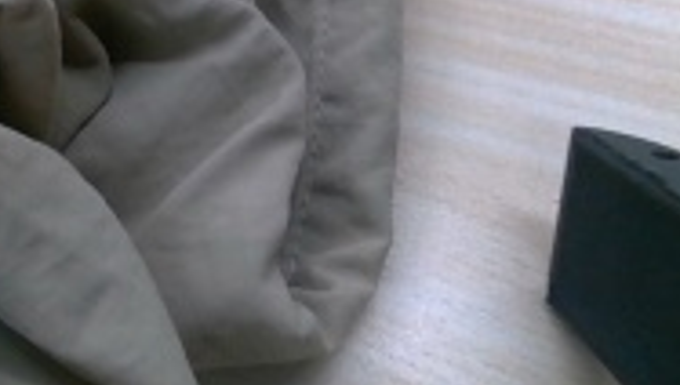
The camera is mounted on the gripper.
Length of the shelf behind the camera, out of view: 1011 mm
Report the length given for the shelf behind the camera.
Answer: The shelf behind the camera is given as 1011 mm long.
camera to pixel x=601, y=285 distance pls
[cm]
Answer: 9.1 cm
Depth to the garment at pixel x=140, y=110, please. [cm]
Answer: 9.1 cm
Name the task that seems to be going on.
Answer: Possibly handling or folding cloth
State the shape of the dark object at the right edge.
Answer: Blocky, with straight edges
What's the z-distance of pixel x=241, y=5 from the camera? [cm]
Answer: 9.4 cm
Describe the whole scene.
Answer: A crumpled piece of khaki or greyish fabric with a stitched hem lies on the left of a pale, wood-grained surface. A dark, angular object comes in from the right edge. The image is slightly blurry.
